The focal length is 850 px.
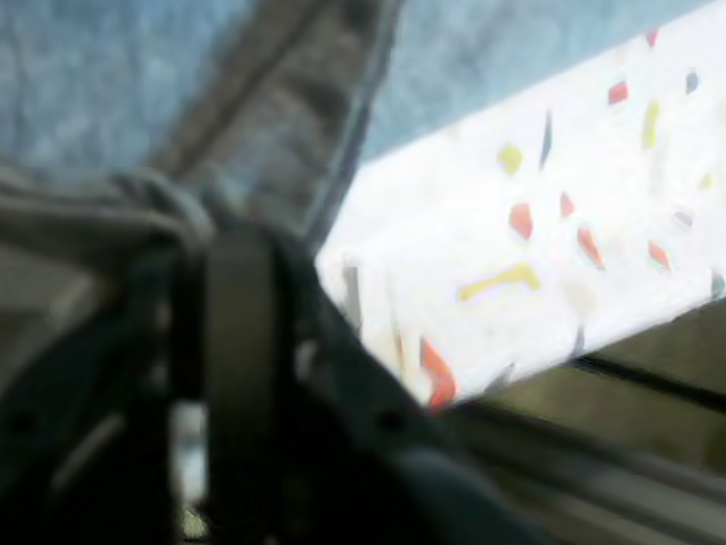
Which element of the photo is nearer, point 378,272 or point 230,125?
point 230,125

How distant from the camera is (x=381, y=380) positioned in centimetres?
9.4

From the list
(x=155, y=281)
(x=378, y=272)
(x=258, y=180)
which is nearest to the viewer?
(x=155, y=281)

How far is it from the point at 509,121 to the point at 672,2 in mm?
57

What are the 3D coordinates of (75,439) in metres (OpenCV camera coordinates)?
(-0.028, 0.017, 0.080)

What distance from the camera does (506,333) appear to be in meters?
0.194

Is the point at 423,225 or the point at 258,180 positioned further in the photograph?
the point at 423,225

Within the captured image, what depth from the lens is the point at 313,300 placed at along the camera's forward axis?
0.340ft

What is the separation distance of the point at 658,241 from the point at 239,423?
176 millimetres

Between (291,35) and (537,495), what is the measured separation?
0.216 metres

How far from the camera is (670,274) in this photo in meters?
0.247

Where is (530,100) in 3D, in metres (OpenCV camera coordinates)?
(0.036, -0.038, 0.203)

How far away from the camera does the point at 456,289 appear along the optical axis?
0.187m

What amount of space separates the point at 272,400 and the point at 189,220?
1.18 inches

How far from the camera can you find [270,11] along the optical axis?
140 millimetres

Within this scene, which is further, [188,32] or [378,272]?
[378,272]

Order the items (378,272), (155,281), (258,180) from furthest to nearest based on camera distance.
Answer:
(378,272)
(258,180)
(155,281)

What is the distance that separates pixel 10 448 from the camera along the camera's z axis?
76 mm

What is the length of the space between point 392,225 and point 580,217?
65mm

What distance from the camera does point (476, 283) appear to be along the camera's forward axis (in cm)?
19.2

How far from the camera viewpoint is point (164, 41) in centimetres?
12.8

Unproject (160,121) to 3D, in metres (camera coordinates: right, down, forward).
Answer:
(-0.031, -0.023, 0.127)

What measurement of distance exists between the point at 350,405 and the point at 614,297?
0.151m
